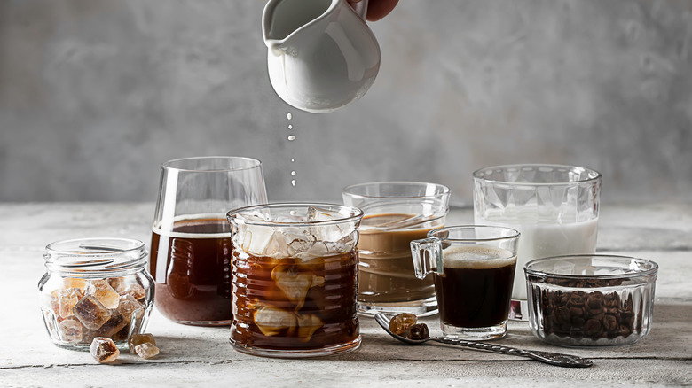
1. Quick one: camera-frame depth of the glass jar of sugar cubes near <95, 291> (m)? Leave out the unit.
0.904
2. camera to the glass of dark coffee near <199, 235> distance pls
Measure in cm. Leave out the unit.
96.3
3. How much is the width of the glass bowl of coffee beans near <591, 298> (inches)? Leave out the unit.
3.2
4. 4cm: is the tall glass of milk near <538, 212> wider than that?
Yes.
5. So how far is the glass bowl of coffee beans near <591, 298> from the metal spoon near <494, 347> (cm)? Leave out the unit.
7.1
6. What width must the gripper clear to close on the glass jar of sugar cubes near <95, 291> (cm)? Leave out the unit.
7.6
